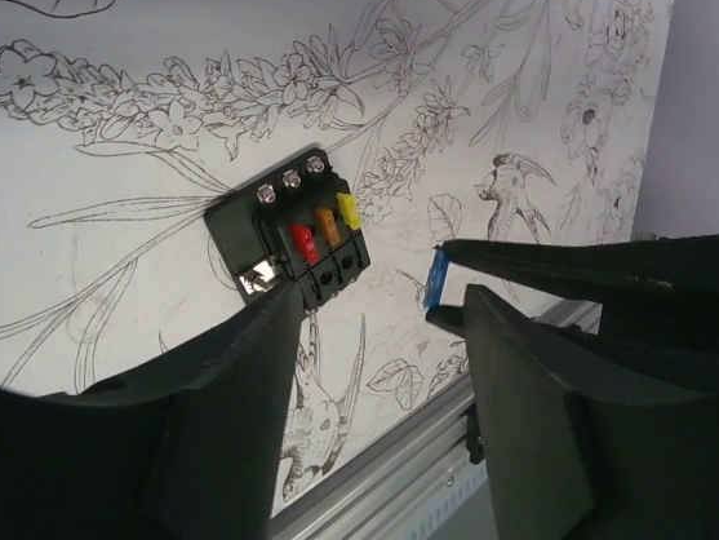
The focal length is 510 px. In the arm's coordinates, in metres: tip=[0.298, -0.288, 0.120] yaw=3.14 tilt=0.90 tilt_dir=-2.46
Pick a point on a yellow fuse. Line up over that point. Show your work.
Yellow fuse: pixel (327, 226)
Where the gripper would land: (195, 207)
Offset right in the image ≈ 0.051 m
Offset up in the image ≈ -0.014 m
Image right, in the arm's axes = (cos(yaw), sin(yaw)) = (cos(3.14), sin(3.14)) = (-1.000, 0.002)
Image up, in the arm's axes = (-sin(yaw), cos(yaw)) = (-0.002, -1.000)
Move = offset right × image right + offset up × image up = 0.051 × (-1.000, 0.002) + (-0.014) × (-0.002, -1.000) = (-0.051, 0.014) m
Target = tip + move = (0.298, -0.288) + (-0.051, 0.014) = (0.247, -0.274) m
Distance to move = √((-0.051)² + 0.014²) = 0.053 m
Lined up before moving (within 0.02 m)? 0.053 ≥ 0.02, so no
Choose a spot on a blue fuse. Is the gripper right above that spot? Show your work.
Blue fuse: pixel (439, 269)
Where the gripper would land: (195, 207)
Offset right in the image ≈ 0.029 m
Offset up in the image ≈ -0.001 m
Image right, in the arm's axes = (cos(yaw), sin(yaw)) = (cos(3.14), sin(3.14)) = (-1.000, 0.002)
Image up, in the arm's axes = (-sin(yaw), cos(yaw)) = (-0.002, -1.000)
Move = offset right × image right + offset up × image up = 0.029 × (-1.000, 0.002) + (-0.001) × (-0.002, -1.000) = (-0.029, 0.001) m
Target = tip + move = (0.298, -0.288) + (-0.029, 0.001) = (0.269, -0.287) m
Distance to move = √((-0.029)² + 0.001²) = 0.029 m
Lined up (within 0.02 m)? 0.029 ≥ 0.02, so no
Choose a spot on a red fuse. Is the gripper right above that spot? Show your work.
Red fuse: pixel (303, 239)
Where the gripper would land: (195, 207)
Offset right in the image ≈ 0.037 m
Offset up in the image ≈ -0.017 m
Image right, in the arm's axes = (cos(yaw), sin(yaw)) = (cos(3.14), sin(3.14)) = (-1.000, 0.002)
Image up, in the arm's axes = (-sin(yaw), cos(yaw)) = (-0.002, -1.000)
Move = offset right × image right + offset up × image up = 0.037 × (-1.000, 0.002) + (-0.017) × (-0.002, -1.000) = (-0.037, 0.017) m
Target = tip + move = (0.298, -0.288) + (-0.037, 0.017) = (0.261, -0.271) m
Distance to move = √((-0.037)² + 0.017²) = 0.041 m
Lined up (within 0.02 m)? 0.041 ≥ 0.02, so no
